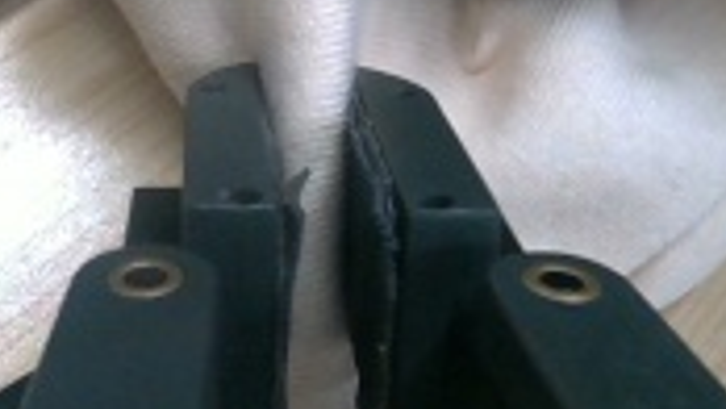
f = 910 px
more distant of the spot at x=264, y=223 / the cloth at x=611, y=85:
cloth at x=611, y=85
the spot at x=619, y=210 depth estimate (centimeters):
12.2
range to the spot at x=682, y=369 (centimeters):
6.5
